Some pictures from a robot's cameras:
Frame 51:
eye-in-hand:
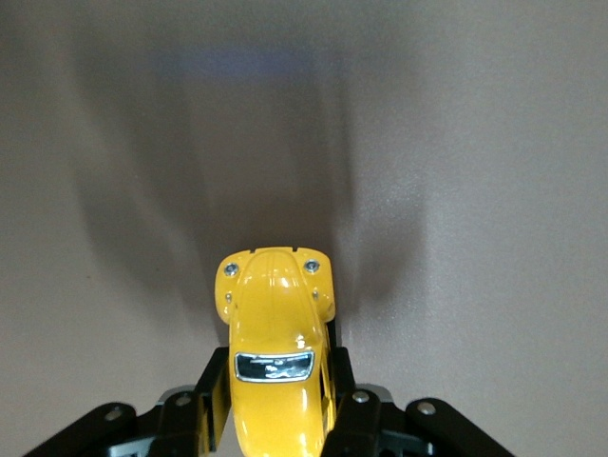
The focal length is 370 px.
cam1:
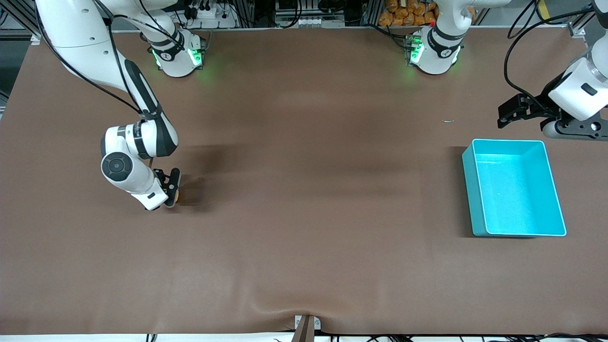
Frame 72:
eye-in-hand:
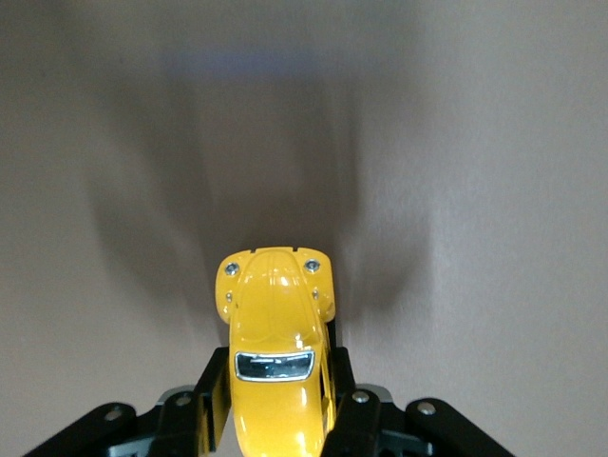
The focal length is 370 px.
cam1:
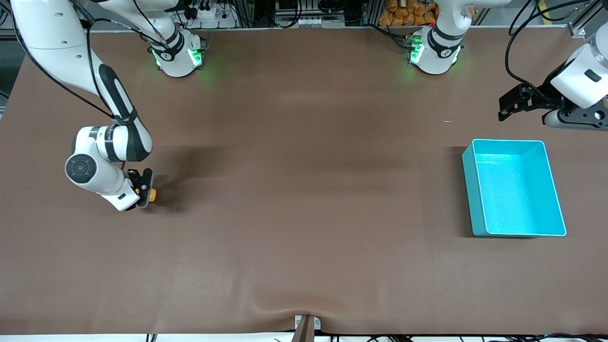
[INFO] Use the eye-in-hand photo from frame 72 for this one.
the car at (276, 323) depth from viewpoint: 13 cm
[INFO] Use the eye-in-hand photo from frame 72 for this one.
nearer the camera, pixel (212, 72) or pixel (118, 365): pixel (212, 72)
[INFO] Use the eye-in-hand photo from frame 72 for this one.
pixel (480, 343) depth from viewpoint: 16 cm
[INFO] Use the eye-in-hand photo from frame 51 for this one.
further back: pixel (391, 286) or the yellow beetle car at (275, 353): pixel (391, 286)
